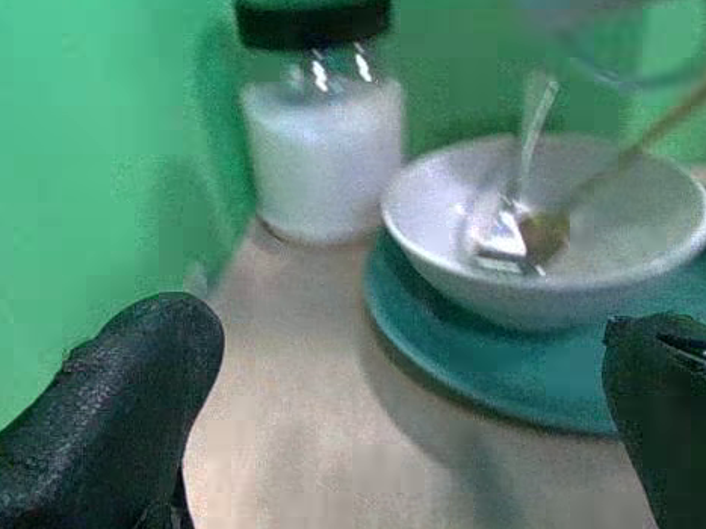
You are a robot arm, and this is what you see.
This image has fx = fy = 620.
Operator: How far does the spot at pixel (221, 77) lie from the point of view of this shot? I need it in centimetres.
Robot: 39.6 centimetres
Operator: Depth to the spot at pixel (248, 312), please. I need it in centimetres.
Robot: 35.9 centimetres
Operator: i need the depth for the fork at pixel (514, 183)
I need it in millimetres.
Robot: 366 millimetres
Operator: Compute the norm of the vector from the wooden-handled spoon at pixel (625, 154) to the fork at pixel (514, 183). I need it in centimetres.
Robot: 6.2 centimetres
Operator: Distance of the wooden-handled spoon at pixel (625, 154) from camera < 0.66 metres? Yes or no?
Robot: yes
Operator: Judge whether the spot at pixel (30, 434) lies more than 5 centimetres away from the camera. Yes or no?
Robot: yes
